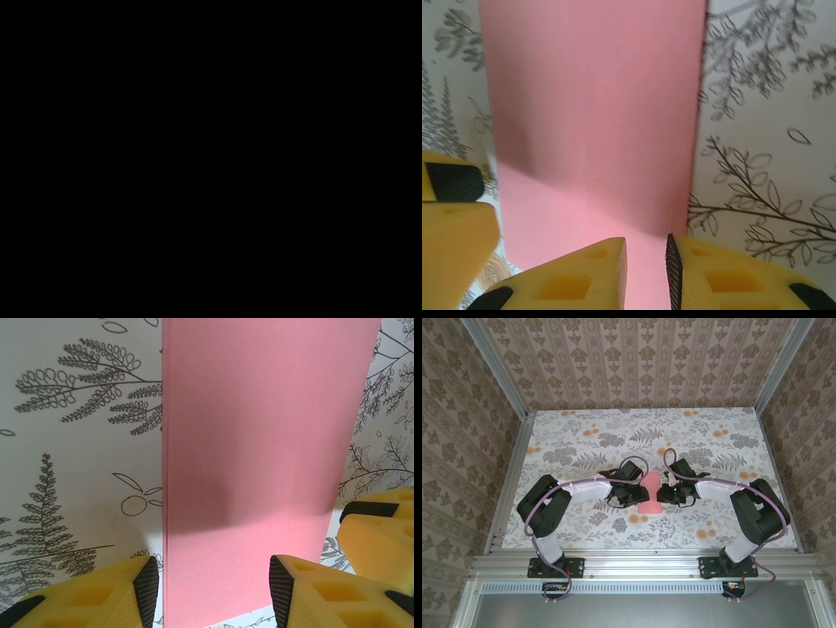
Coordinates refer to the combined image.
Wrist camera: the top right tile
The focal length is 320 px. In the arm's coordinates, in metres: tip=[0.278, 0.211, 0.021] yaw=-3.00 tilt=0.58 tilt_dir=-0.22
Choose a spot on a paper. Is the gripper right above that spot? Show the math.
Paper: pixel (595, 82)
Going straight down, the gripper lands at: (666, 232)
Error right in the image ≈ -0.025 m
Error up in the image ≈ 0.048 m
Image right, in the arm's axes = (cos(yaw), sin(yaw)) = (cos(-3.00), sin(-3.00)) = (-0.990, -0.141)
Image up, in the arm's axes = (-sin(yaw), cos(yaw)) = (0.141, -0.990)
Move = error right · image right + error up · image up = -0.025 · (-0.990, -0.141) + 0.048 · (0.141, -0.990) = (0.032, -0.044) m
Goal = tip + move = (0.278, 0.211) + (0.032, -0.044) = (0.310, 0.167) m
Length of the move = √(0.032² + (-0.044)²) = 0.054 m
Lined up (within 0.02 m)? 0.054 ≥ 0.02, so no
